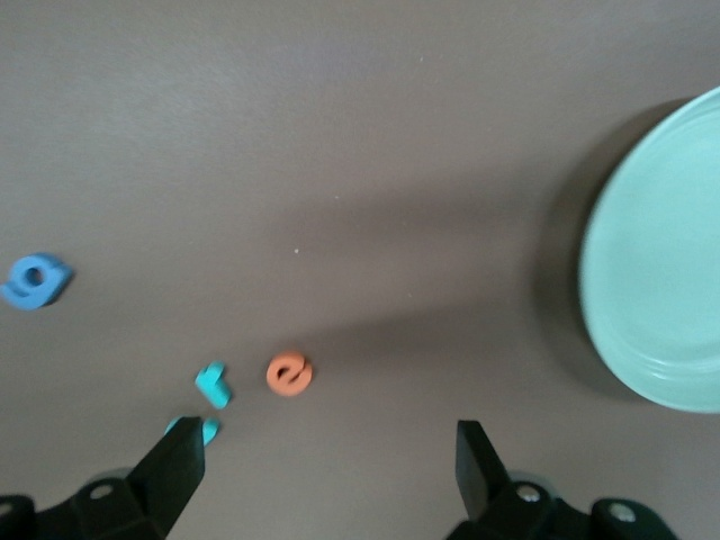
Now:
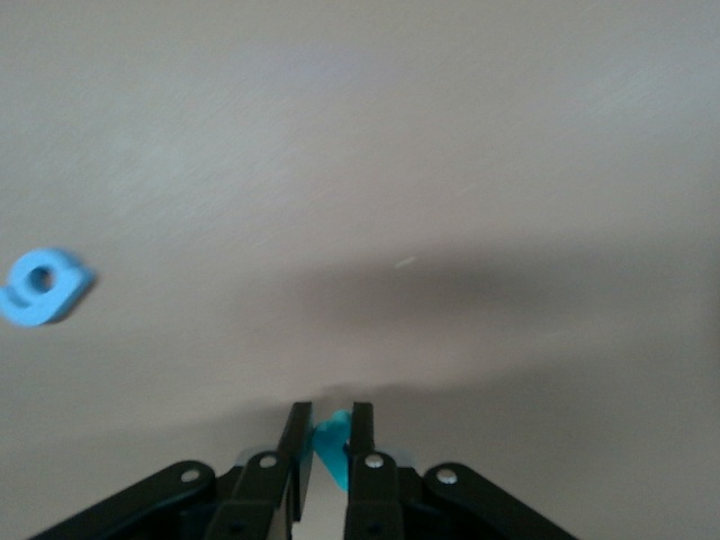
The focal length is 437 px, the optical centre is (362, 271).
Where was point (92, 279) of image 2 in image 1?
[72, 274]
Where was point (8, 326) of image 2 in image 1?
[14, 309]
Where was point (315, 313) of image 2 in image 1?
[237, 289]
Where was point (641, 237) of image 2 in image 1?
[468, 227]
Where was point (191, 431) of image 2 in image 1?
[157, 374]
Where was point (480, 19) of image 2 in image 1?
[341, 71]
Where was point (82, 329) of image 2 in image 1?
[69, 308]
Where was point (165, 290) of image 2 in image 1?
[127, 279]
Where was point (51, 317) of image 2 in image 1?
[45, 302]
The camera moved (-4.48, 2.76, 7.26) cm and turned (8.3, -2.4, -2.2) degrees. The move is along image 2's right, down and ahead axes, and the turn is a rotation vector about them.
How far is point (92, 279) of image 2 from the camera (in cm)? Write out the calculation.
In image 1: (72, 274)
Lens distortion: small
Without the rotation = (72, 274) rotated by (-8.3, 2.4, 2.2) degrees = (94, 326)
Disparity in y = 326 − 279 = 47 px
Pixels from centre = 326 − 271 = 55 px
Depth = (focal length × move down − pixels from centre × move ahead) ÷ disparity = (437 × 2.76 − 55 × 7.26) ÷ 47 = (1206.12 − 399.3) ÷ 47 = 806.82 ÷ 47 = 17.2 cm
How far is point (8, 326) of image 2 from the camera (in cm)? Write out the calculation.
In image 1: (14, 309)
Lens distortion: small
Without the rotation = (14, 309) rotated by (-8.3, 2.4, 2.2) degrees = (34, 359)
Disparity in y = 359 − 326 = 33 px
Pixels from centre = 359 − 271 = 88 px
Depth = (focal length × move down − pixels from centre × move ahead) ÷ disparity = (437 × 2.76 − 88 × 7.26) ÷ 33 = (1206.12 − 638.88) ÷ 33 = 567.24 ÷ 33 = 17.2 cm
